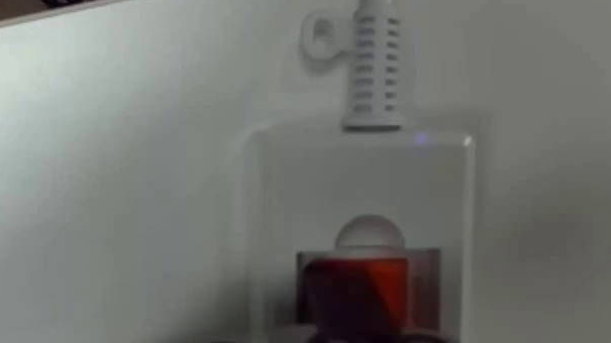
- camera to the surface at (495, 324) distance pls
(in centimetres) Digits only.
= 22.0
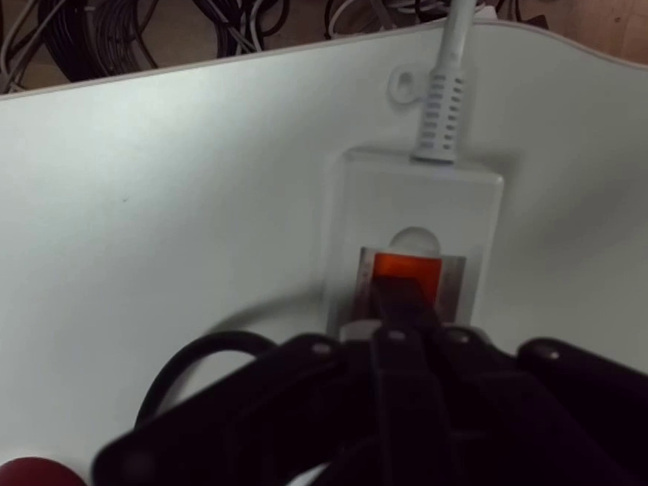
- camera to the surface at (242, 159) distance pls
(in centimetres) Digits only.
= 20.2
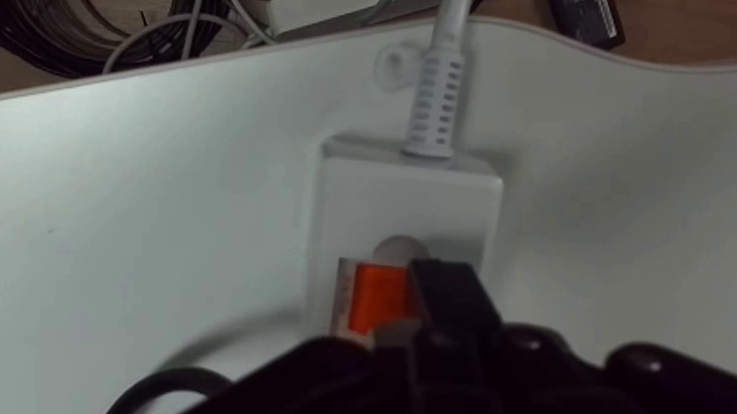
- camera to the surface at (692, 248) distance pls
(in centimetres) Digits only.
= 24.5
